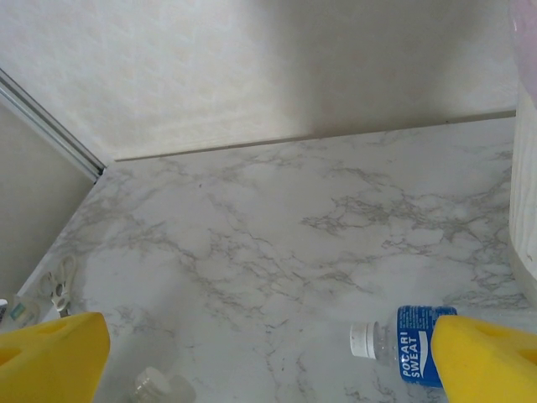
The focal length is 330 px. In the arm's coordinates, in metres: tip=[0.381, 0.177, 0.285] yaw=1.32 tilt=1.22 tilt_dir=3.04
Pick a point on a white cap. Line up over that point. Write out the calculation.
White cap: pixel (362, 331)
Going straight down, the gripper lands: below the picture
Error right in the picture ~ -0.002 m
Error up in the picture ~ 0.083 m
Picture right, in the arm's axes = (cos(yaw), sin(yaw)) = (cos(1.32), sin(1.32)) = (0.248, 0.969)
Picture up, in the arm's axes = (-sin(yaw), cos(yaw)) = (-0.969, 0.248)
Move = error right * picture right + error up * picture up = -0.002 * (0.248, 0.969) + 0.083 * (-0.969, 0.248) = (-0.081, 0.019) m
New position = tip + move = (0.381, 0.177) + (-0.081, 0.019) = (0.300, 0.196) m
Length of the move = sqrt((-0.081)**2 + 0.019**2) = 0.083 m
Lined up to begin with (within 0.02 m)? 0.083 >= 0.02, so no
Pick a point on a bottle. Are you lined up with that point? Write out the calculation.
Bottle: pixel (399, 344)
Going straight down, the gripper lands: below the picture
Error right in the picture ~ 0.027 m
Error up in the picture ~ 0.064 m
Picture right, in the arm's axes = (cos(yaw), sin(yaw)) = (cos(1.32), sin(1.32)) = (0.248, 0.969)
Picture up, in the arm's axes = (-sin(yaw), cos(yaw)) = (-0.969, 0.248)
Move = error right * picture right + error up * picture up = 0.027 * (0.248, 0.969) + 0.064 * (-0.969, 0.248) = (-0.055, 0.042) m
New position = tip + move = (0.381, 0.177) + (-0.055, 0.042) = (0.326, 0.219) m
Length of the move = sqrt((-0.055)**2 + 0.042**2) = 0.069 m
Lined up (within 0.02 m)? 0.069 >= 0.02, so no
